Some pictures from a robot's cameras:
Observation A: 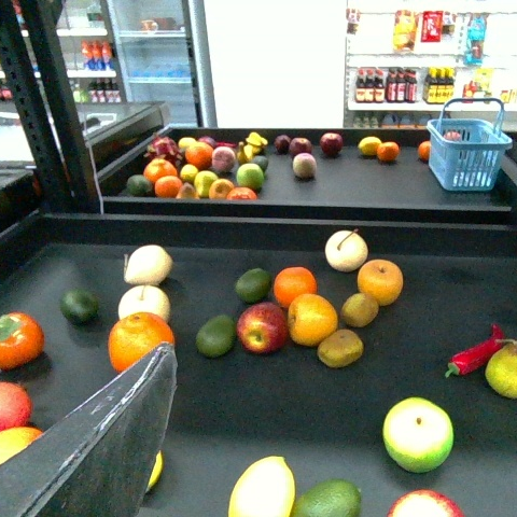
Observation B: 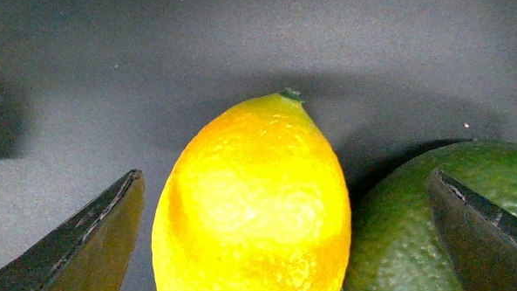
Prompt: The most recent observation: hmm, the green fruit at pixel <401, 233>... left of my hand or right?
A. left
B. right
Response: B

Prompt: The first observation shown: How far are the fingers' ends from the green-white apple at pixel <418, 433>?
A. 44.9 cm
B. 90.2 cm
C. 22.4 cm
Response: A

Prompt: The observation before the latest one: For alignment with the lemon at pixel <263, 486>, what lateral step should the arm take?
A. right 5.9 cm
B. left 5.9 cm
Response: B

